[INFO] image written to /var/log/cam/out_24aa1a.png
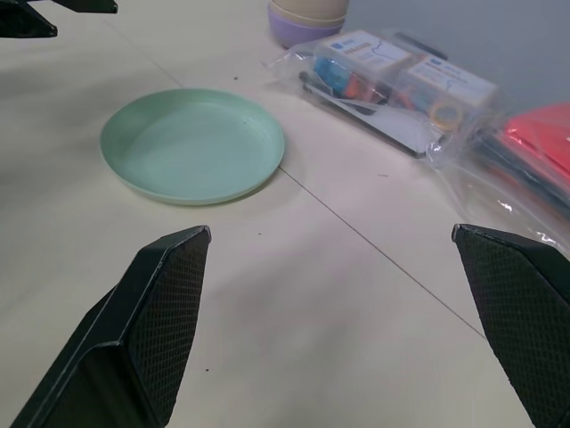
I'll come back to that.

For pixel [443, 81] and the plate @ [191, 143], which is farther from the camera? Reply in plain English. Of pixel [443, 81] and the plate @ [191, 143], the one farther from the camera is pixel [443, 81].
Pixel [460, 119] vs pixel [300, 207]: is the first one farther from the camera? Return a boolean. True
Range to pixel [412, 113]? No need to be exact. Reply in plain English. Relative to the camera, pixel [412, 113] sits at a depth of 448 millimetres.
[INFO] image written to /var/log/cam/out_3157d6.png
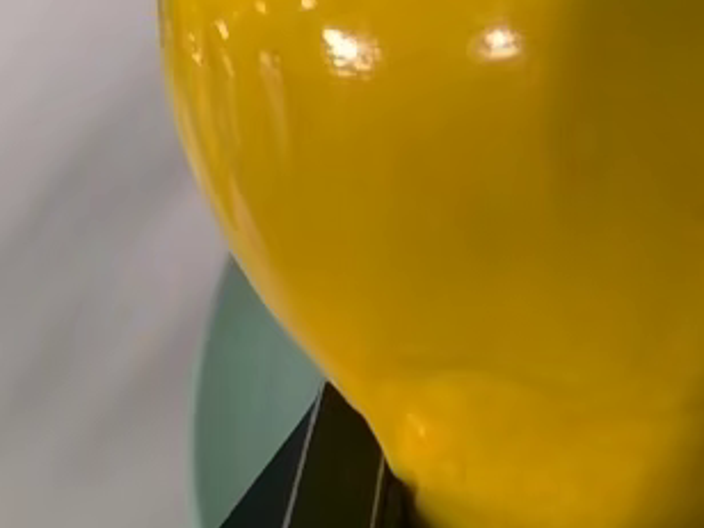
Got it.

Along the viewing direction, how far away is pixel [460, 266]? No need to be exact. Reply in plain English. The range from the camera to pixel [460, 266] is 54 millimetres.
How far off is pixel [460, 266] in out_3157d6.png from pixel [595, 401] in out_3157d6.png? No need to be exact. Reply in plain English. From pixel [595, 401] in out_3157d6.png to pixel [460, 266] in out_3157d6.png it is 12 millimetres.
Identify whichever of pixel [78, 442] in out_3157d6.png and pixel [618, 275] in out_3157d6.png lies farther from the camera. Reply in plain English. Looking at pixel [78, 442] in out_3157d6.png and pixel [618, 275] in out_3157d6.png, the one further back is pixel [78, 442] in out_3157d6.png.
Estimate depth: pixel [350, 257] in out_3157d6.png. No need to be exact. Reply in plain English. The scene depth at pixel [350, 257] in out_3157d6.png is 57 millimetres.
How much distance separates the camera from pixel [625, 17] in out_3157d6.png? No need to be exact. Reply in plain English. The distance between the lens and pixel [625, 17] in out_3157d6.png is 52 millimetres.
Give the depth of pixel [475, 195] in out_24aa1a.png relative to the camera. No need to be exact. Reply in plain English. In camera coordinates, pixel [475, 195] in out_24aa1a.png has a depth of 378 millimetres.
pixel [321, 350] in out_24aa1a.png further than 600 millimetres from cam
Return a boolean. False
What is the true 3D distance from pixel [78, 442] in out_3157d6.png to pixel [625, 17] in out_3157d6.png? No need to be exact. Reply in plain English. The Euclidean distance from pixel [78, 442] in out_3157d6.png to pixel [625, 17] in out_3157d6.png measures 206 millimetres.
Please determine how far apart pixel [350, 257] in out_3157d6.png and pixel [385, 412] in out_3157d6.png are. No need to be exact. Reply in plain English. As the crow flies, pixel [350, 257] in out_3157d6.png to pixel [385, 412] in out_3157d6.png is 13 millimetres.
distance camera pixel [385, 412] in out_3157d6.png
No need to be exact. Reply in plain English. The camera sees pixel [385, 412] in out_3157d6.png at a depth of 63 millimetres.
